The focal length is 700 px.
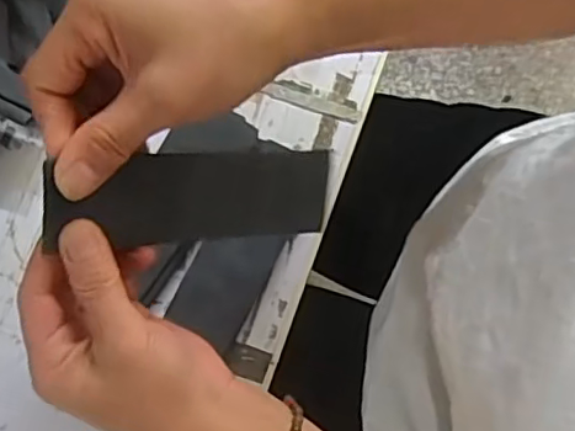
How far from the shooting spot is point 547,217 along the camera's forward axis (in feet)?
0.953

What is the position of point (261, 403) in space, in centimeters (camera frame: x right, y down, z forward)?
(-1.3, 9.3, 33.9)

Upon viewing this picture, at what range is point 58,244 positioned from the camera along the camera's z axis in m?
0.307

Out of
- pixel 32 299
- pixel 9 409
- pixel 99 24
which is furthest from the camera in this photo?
pixel 9 409

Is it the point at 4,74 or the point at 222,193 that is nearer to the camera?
the point at 222,193

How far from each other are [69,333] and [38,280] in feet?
0.093

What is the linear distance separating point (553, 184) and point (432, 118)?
0.294 metres

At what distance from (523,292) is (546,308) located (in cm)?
2.1

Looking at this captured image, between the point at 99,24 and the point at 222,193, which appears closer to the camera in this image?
the point at 99,24

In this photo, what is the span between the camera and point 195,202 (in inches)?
13.35

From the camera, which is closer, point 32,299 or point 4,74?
point 32,299

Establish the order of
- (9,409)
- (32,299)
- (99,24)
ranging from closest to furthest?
(99,24) → (32,299) → (9,409)

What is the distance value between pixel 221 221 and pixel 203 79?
8.1cm

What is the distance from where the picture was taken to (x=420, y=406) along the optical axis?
430mm

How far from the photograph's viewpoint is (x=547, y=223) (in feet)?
0.948

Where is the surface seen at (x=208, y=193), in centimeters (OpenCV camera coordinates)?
(-3.9, -1.0, 34.1)

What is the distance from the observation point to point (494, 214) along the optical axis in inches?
13.44

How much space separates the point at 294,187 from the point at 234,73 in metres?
0.084

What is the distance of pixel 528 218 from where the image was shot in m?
0.305

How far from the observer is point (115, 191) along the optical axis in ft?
1.050

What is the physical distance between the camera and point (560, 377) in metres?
0.245

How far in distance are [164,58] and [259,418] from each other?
0.551 feet

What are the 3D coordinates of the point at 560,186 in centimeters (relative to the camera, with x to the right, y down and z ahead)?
(10.7, -1.0, 28.7)
